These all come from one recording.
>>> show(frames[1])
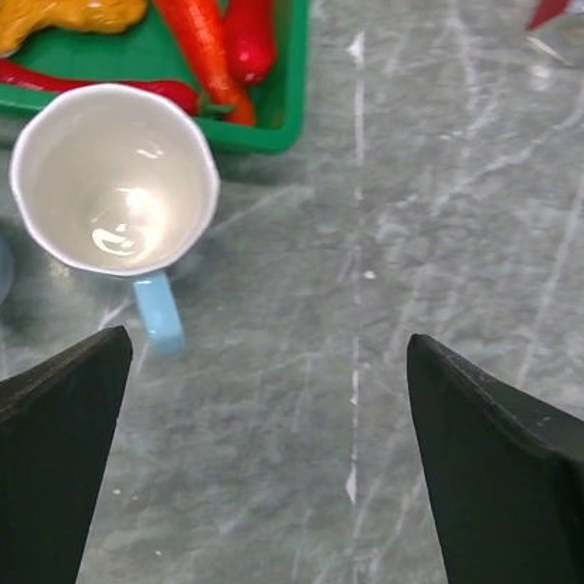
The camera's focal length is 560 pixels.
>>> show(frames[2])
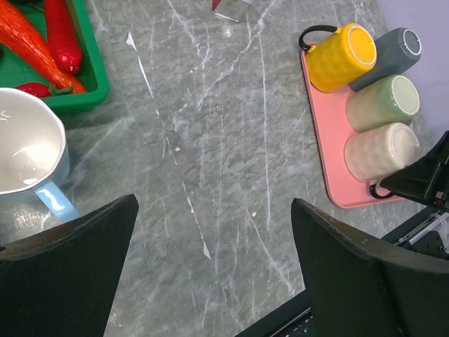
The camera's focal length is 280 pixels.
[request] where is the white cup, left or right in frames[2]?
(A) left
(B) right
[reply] B
